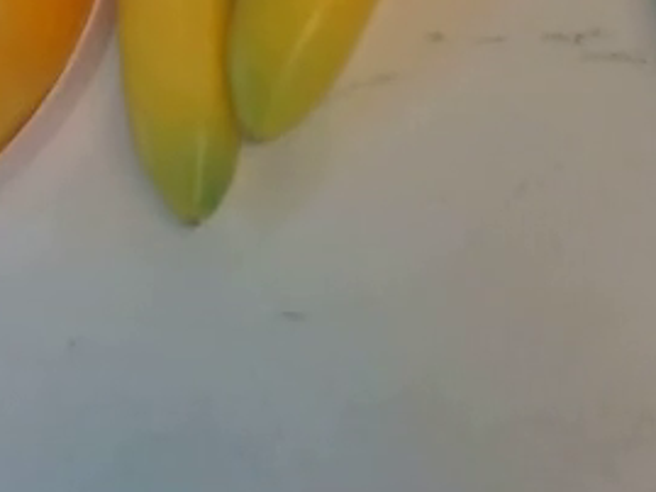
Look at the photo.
What's the camera's distance to the spot at pixel column 274, row 281 in centimetres?

42.9

Depth reading at the spot at pixel column 208, row 103 in centimetres?

42.0

What's the camera depth reading for the spot at pixel column 532, row 320 in centimetres?

38.8

Need depth of the spot at pixel column 154, row 468 from the camera. Give it in centimetres.

42.4

